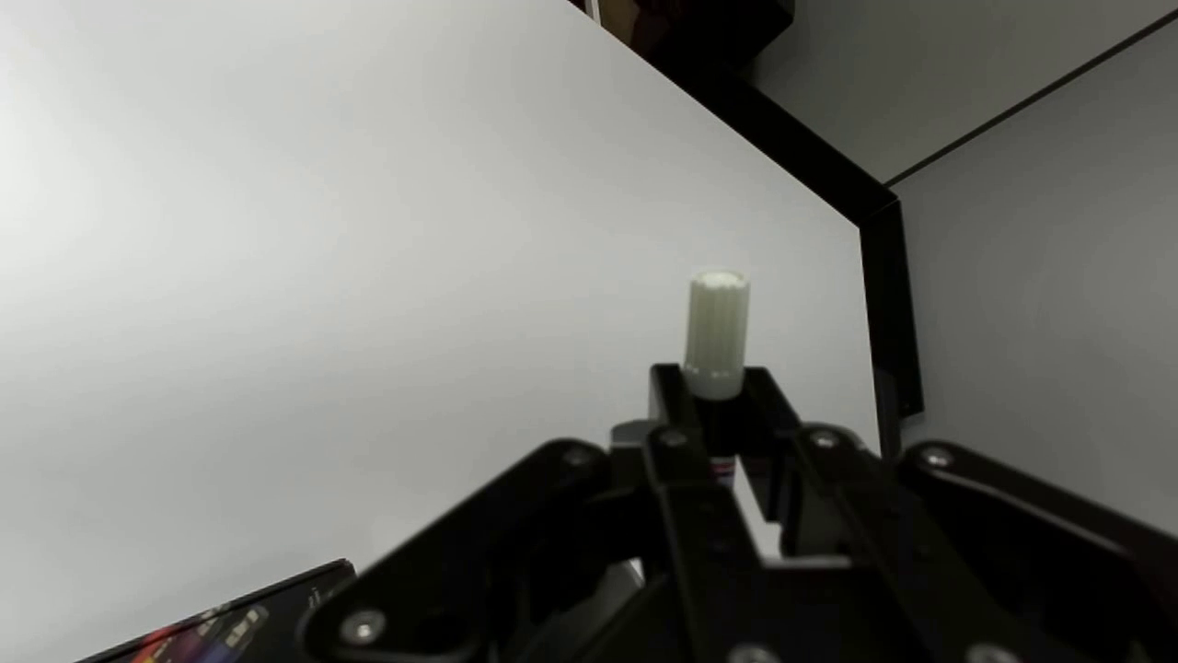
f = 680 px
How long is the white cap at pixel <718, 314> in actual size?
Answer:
1.2 in
